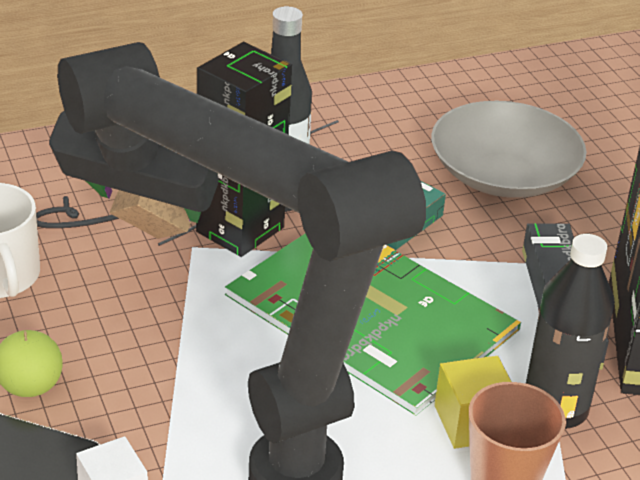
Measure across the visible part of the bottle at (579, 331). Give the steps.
Real size ≈ 6.3 cm
Endpoints: (537, 322), (606, 337)
Size in pixels = √((606 - 537)² + (337 - 322)²) = 71 px
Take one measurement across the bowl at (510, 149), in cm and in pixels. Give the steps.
Real size ≈ 17.2 cm
Endpoints: (434, 149), (585, 149)
Size in pixels = 585 - 434 = 151 px
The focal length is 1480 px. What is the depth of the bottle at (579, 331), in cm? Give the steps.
Depth = focal length · real size / size in pixels = 1480 · 6.3 / 71 = 131.3 cm
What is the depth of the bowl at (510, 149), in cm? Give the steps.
Depth = focal length · real size / size in pixels = 1480 · 17.2 / 151 = 168.6 cm
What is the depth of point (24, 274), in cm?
149.6
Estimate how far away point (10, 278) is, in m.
1.441
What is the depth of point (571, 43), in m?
1.955
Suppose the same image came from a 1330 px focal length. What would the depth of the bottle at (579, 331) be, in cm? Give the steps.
Depth = focal length · real size / size in pixels = 1330 · 6.3 / 71 = 118.0 cm
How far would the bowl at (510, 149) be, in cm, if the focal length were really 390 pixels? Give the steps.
Depth = focal length · real size / size in pixels = 390 · 17.2 / 151 = 44.4 cm
